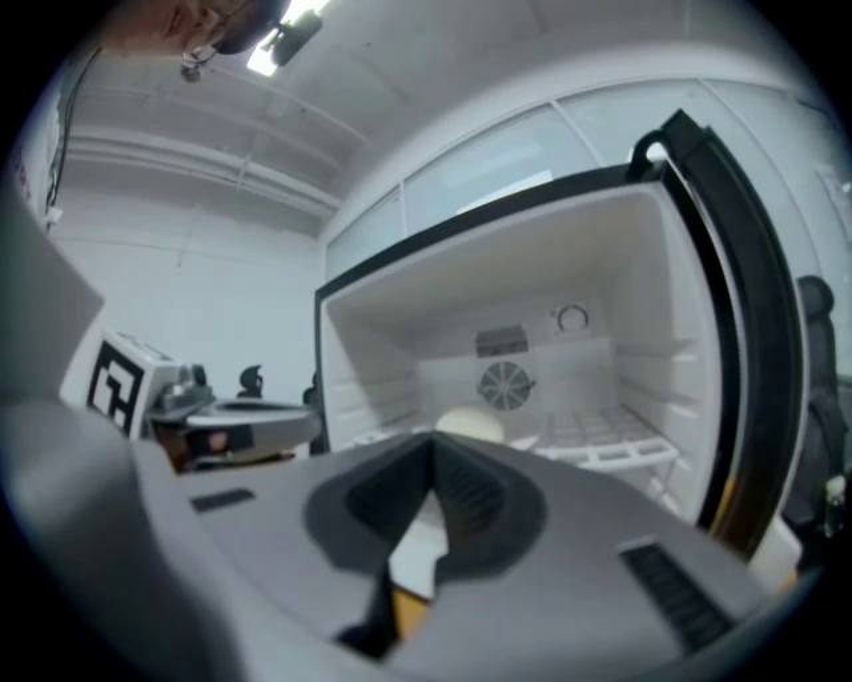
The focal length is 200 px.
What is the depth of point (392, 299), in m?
0.252
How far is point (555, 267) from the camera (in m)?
0.191
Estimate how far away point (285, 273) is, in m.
1.686
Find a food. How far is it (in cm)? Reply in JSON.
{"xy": [469, 425], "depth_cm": 18.9}
